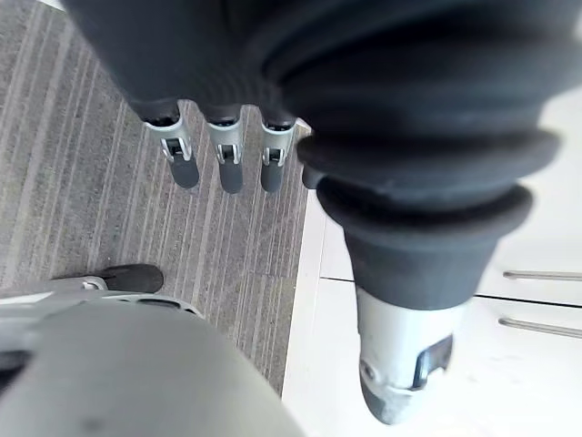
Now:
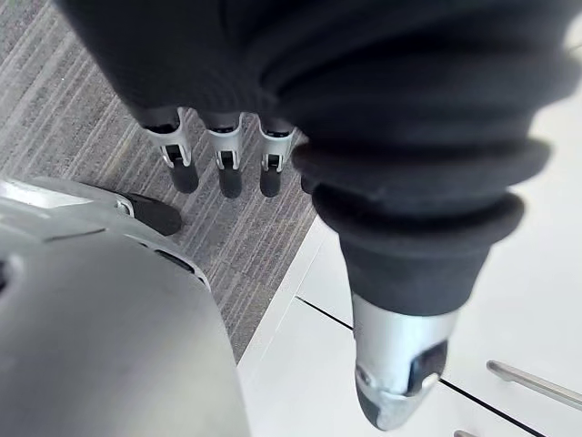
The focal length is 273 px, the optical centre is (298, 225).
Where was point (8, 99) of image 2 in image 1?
[9, 196]
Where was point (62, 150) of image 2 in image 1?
[80, 226]
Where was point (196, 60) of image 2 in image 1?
on the gripper
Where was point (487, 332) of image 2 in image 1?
hidden
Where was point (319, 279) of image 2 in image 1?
[335, 256]
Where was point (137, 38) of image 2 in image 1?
on the gripper
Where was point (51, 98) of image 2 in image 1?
[51, 182]
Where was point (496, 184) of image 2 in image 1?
on the gripper
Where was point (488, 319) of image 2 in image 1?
hidden
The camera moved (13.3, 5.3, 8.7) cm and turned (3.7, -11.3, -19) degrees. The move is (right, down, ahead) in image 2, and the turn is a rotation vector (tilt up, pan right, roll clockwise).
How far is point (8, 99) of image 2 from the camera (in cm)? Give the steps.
Match in image 1: (9, 196)
Lens distortion: small
Corrected for the turn = (9, 196) rotated by (-3.7, 11.3, 19) degrees = (124, 147)
Shift in x = 124 - 8 = 116 px
Pixels from centre = 124 - 298 = -174 px
Depth = (focal length · move right - pixels from centre · move ahead) / shift = (273 · 13.3 - (-174) · 8.7) / 116 = (3630.9 - (-1513.8)) / 116 = 5144.7 / 116 = 44.4 cm
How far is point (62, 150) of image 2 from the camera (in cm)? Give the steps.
Match in image 1: (80, 226)
Lens distortion: small
Corrected for the turn = (80, 226) rotated by (-3.7, 11.3, 19) degrees = (164, 188)
Shift in x = 164 - 62 = 102 px
Pixels from centre = 164 - 298 = -134 px
Depth = (focal length · move right - pixels from centre · move ahead) / shift = (273 · 13.3 - (-134) · 8.7) / 102 = (3630.9 - (-1165.8)) / 102 = 4796.7 / 102 = 47.0 cm
